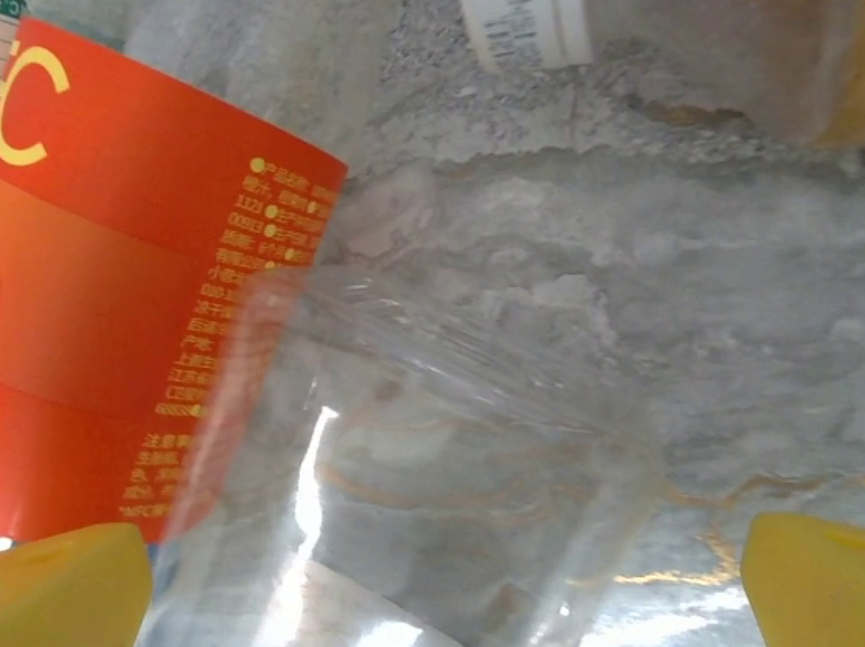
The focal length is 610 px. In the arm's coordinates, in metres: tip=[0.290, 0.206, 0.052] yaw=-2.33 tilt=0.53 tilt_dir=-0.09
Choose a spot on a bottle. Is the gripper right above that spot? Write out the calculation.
Bottle: at (187, 194)
Going straight down, the gripper lands at: (507, 477)
Error right in the picture ≈ -0.033 m
Error up in the picture ≈ 0.055 m
Picture right, in the arm's axes = (cos(yaw), sin(yaw)) = (cos(-2.33), sin(-2.33)) = (-0.688, -0.725)
Picture up, in the arm's axes = (-sin(yaw), cos(yaw)) = (0.725, -0.688)
Move = error right × picture right + error up × picture up = -0.033 × (-0.688, -0.725) + 0.055 × (0.725, -0.688) = (0.063, -0.014) m
Target = tip + move = (0.290, 0.206) + (0.063, -0.014) = (0.353, 0.192) m
Distance to move = √(0.063² + (-0.014)²) = 0.065 m
Lined up (within 0.02 m)? 0.065 ≥ 0.02, so no
